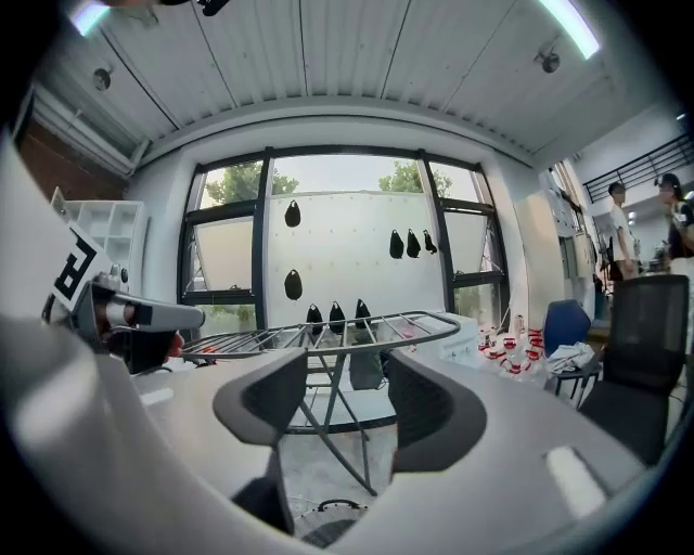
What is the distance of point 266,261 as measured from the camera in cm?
133.1

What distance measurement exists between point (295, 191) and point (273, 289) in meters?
0.942

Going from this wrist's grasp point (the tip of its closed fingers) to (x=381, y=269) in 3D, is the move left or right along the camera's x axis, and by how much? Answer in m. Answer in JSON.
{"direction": "right", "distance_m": 0.305}

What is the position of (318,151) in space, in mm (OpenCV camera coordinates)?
(-299, -1240, 1473)

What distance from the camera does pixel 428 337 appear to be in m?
0.486

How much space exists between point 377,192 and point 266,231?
1105mm

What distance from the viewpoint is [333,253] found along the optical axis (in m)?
1.406

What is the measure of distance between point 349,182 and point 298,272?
98.7cm

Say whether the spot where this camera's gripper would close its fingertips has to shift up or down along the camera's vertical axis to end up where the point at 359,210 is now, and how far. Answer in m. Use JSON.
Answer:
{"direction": "up", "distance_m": 0.606}

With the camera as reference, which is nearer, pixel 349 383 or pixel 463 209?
pixel 349 383

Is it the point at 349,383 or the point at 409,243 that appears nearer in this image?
the point at 349,383

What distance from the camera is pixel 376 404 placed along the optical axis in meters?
0.956

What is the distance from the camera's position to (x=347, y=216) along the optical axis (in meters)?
1.449

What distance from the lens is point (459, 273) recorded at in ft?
4.868

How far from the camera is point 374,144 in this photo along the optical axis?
1.482 metres

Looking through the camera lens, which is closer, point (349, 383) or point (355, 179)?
point (349, 383)

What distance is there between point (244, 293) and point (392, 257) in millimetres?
1307

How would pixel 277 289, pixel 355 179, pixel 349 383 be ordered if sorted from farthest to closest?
pixel 355 179 → pixel 277 289 → pixel 349 383

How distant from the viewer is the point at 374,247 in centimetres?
143.5

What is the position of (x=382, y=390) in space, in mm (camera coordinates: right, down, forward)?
(242, 829, 973)

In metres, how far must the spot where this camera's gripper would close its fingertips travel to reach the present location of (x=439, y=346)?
0.905

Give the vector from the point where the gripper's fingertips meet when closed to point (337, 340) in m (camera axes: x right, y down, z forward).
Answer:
(-0.071, 0.539, 1.211)

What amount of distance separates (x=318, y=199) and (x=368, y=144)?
2.746ft

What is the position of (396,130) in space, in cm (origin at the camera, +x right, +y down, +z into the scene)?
(47.8, -136.3, 127.6)

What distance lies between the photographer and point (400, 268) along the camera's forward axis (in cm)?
143.2

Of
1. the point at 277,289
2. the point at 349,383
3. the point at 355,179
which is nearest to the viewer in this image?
the point at 349,383

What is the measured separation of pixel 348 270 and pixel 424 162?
1.426 meters
